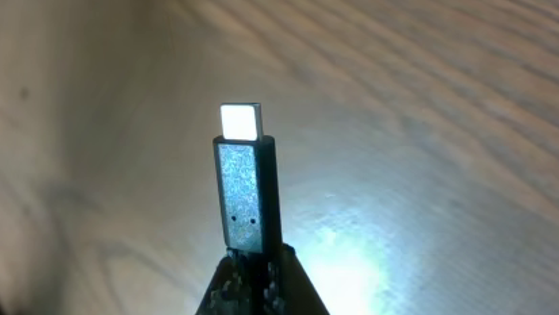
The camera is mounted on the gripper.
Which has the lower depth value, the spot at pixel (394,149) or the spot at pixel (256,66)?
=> spot at pixel (394,149)
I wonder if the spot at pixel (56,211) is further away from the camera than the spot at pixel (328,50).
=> yes
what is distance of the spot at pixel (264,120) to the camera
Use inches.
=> 11.7
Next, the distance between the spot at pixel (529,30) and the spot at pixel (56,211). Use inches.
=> 15.9
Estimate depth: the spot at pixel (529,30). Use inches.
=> 8.9
